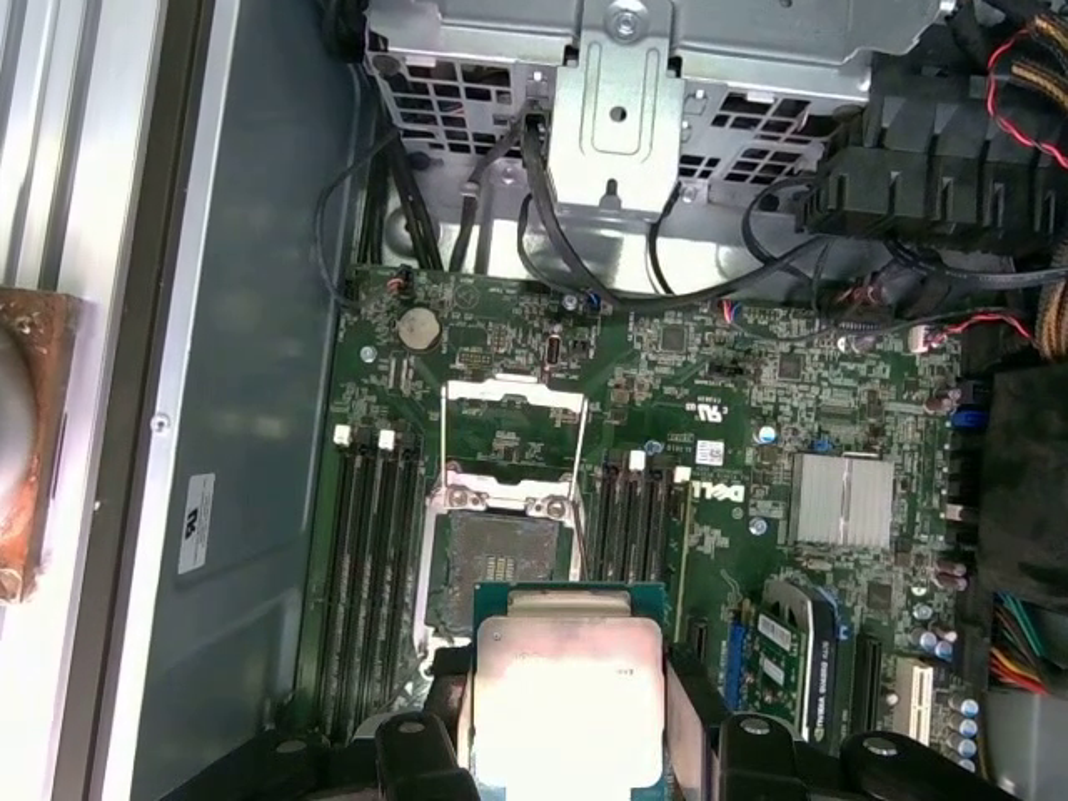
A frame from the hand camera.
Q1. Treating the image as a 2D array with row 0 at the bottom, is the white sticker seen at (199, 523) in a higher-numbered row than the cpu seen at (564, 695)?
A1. yes

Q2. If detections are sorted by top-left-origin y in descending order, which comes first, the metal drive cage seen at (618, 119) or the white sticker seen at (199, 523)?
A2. the white sticker

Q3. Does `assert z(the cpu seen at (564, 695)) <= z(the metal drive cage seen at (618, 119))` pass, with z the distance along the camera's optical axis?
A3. yes

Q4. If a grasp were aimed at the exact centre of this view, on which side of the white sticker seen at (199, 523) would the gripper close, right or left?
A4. right

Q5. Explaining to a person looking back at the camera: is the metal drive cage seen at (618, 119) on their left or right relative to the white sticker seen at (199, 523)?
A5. left

